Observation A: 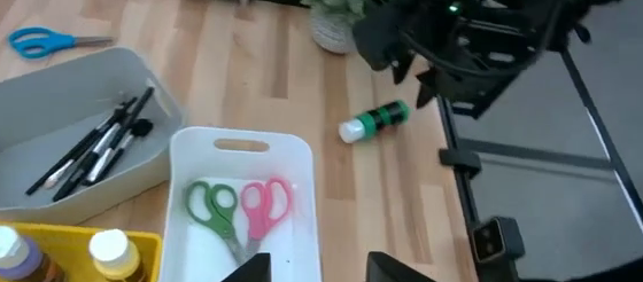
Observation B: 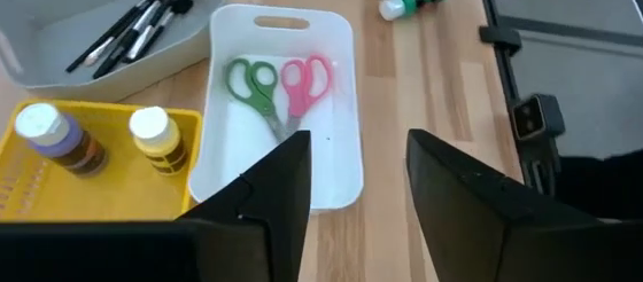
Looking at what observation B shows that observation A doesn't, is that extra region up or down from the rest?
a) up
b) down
b
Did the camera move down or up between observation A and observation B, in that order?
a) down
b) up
a
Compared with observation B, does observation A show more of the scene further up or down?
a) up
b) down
a
